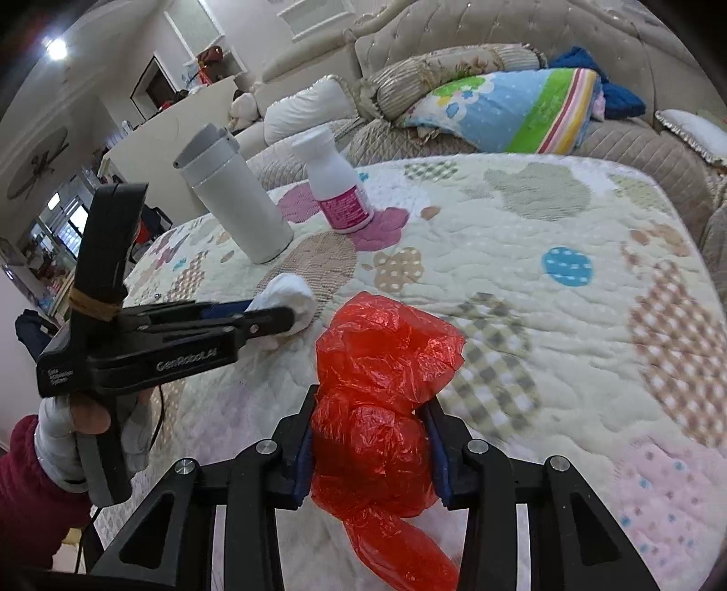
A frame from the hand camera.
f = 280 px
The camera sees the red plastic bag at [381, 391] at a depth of 10 cm.
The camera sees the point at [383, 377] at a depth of 10 cm.
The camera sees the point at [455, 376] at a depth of 15 cm.
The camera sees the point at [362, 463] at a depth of 8 cm.
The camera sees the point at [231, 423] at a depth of 19 cm.
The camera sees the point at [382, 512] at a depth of 8 cm.
